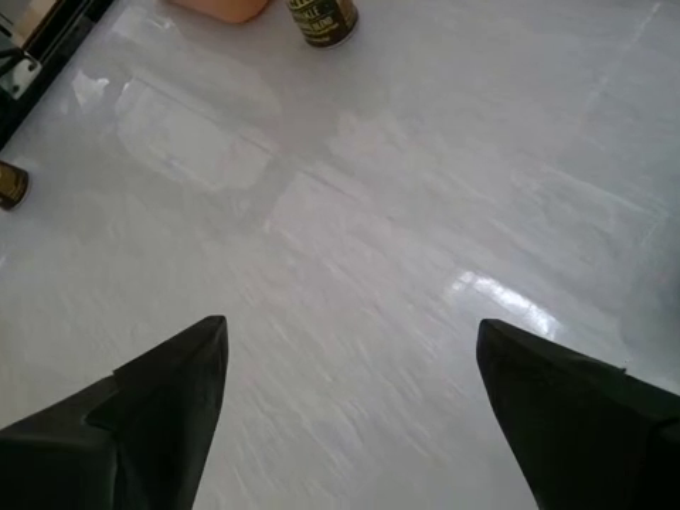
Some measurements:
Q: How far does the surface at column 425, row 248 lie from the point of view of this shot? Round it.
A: Maybe 30 centimeters.
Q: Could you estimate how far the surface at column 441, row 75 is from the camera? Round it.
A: Roughly 34 centimeters from the viewpoint.
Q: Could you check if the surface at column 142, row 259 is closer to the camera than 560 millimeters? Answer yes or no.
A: yes
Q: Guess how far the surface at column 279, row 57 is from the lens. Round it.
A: It's roughly 40 centimeters from the lens.
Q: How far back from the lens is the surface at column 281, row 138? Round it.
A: It's roughly 37 centimeters from the lens.
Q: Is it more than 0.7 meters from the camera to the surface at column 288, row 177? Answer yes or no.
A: no
